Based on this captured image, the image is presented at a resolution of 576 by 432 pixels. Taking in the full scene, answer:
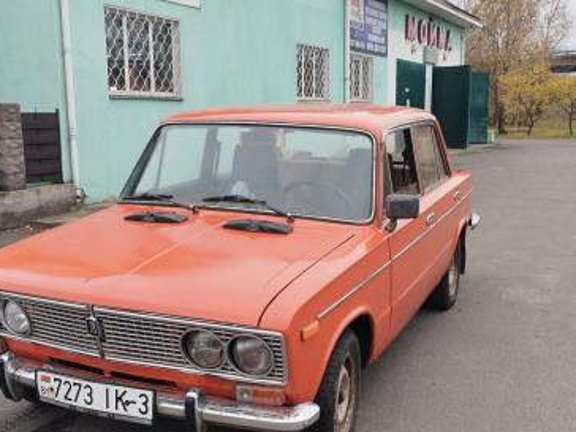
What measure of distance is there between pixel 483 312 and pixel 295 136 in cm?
260

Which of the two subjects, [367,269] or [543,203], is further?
[543,203]

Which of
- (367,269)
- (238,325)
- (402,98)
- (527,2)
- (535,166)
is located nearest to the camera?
(238,325)

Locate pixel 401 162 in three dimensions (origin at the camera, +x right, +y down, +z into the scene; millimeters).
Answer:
(709, -335, 4114)

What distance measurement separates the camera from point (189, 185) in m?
3.87

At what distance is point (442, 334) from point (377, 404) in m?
1.35

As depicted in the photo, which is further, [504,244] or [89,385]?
[504,244]

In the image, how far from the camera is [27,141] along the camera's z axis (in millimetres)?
8661

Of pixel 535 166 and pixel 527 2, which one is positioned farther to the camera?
pixel 527 2

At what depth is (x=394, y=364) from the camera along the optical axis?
4.30m

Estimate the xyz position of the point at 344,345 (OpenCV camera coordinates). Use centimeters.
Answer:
(25, 59, 293)

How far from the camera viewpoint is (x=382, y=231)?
11.3ft

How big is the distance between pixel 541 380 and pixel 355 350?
1600 mm

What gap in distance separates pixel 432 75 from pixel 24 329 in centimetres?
2234

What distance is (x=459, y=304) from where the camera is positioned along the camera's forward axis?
18.5 feet

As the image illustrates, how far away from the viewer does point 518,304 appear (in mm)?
5631

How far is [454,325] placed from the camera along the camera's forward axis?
16.7ft

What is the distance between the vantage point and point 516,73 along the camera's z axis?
33616 millimetres

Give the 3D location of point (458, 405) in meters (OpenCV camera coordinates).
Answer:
(0.97, 1.09, 3.70)

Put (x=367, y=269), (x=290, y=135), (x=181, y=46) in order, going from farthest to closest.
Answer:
(x=181, y=46)
(x=290, y=135)
(x=367, y=269)

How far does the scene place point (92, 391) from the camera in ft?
9.02

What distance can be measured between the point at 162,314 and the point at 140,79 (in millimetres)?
8533

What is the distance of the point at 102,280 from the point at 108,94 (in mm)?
7537
